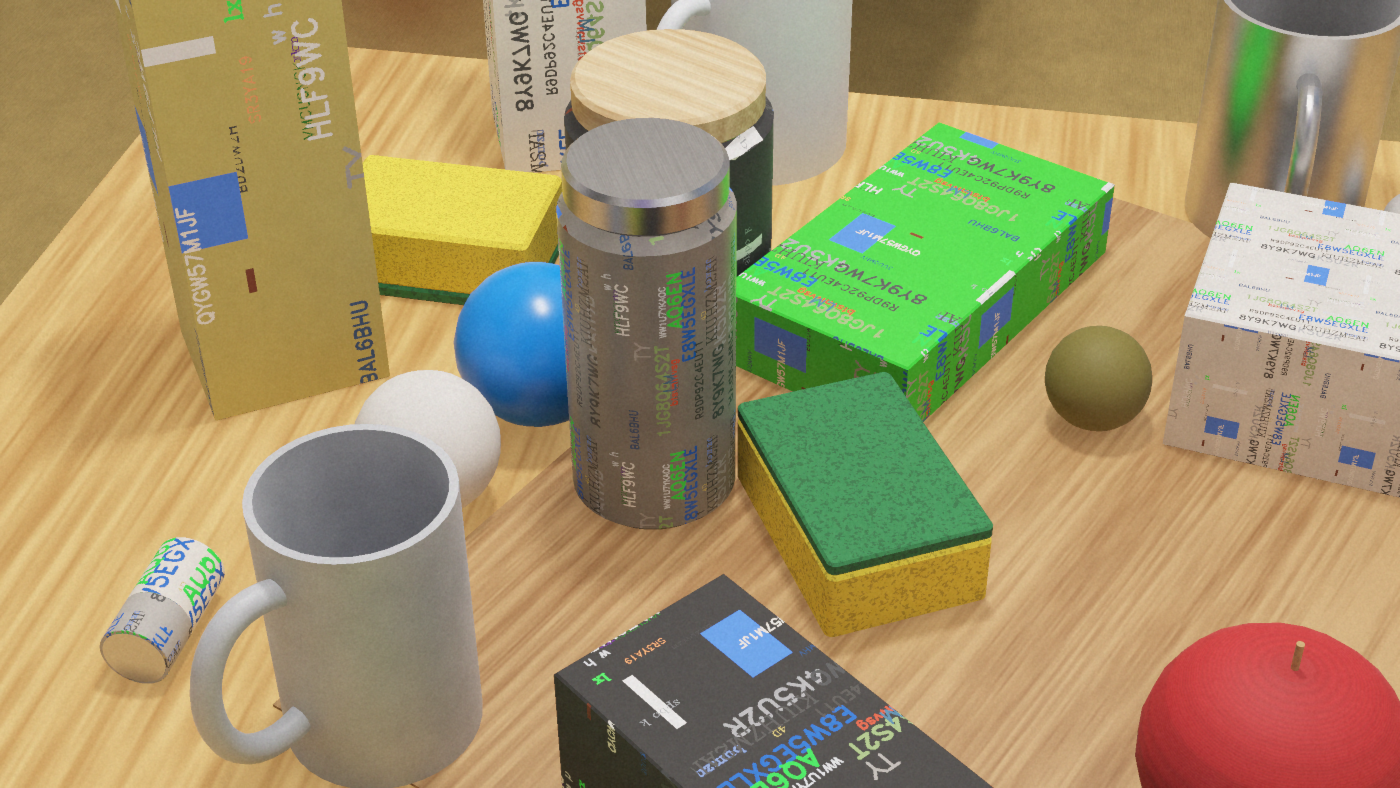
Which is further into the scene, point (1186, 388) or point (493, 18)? Point (493, 18)
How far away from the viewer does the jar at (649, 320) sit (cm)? 70.6 cm
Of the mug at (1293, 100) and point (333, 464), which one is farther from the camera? The mug at (1293, 100)
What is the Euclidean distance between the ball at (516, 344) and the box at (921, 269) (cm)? 18.0 cm
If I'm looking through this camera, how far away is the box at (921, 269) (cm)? 84.6 cm
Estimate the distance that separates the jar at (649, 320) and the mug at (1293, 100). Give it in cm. 33.4 cm
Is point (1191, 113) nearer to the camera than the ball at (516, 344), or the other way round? The ball at (516, 344)
